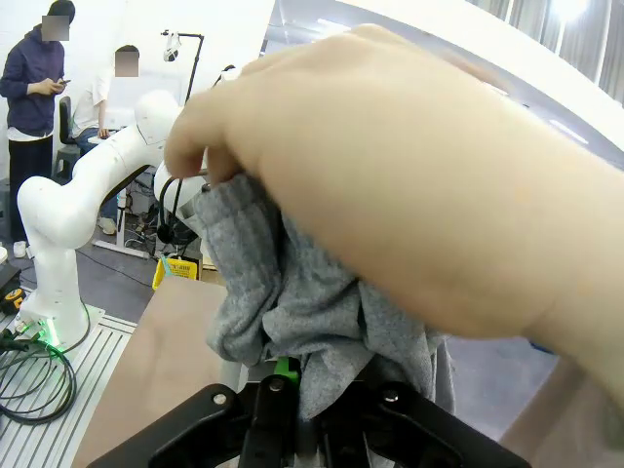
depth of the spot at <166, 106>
0.602 m.
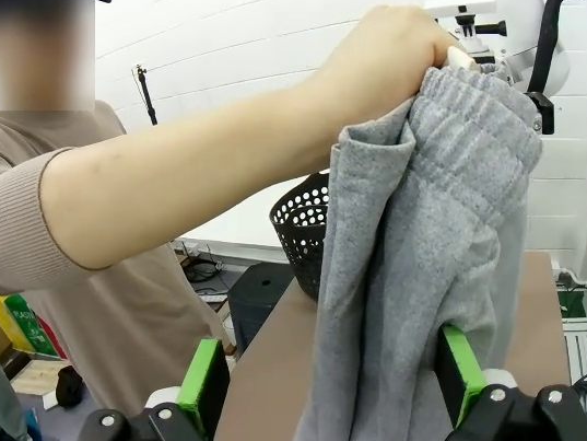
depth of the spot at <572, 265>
1.600 m.
